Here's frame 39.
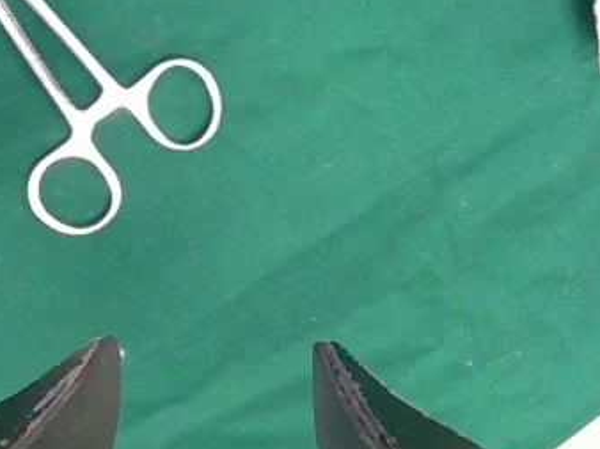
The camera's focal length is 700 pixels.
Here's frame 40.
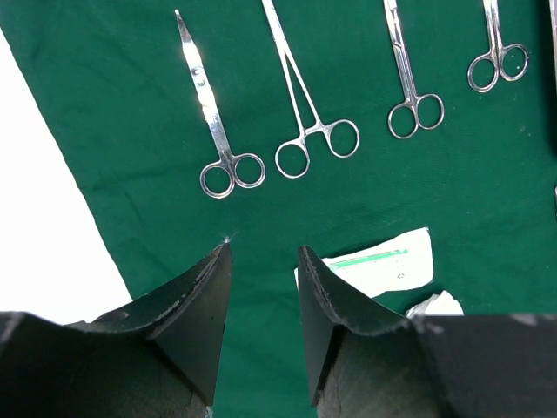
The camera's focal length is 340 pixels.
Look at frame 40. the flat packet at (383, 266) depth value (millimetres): 312
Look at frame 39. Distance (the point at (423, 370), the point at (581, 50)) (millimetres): 157
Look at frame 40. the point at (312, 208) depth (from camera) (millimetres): 291
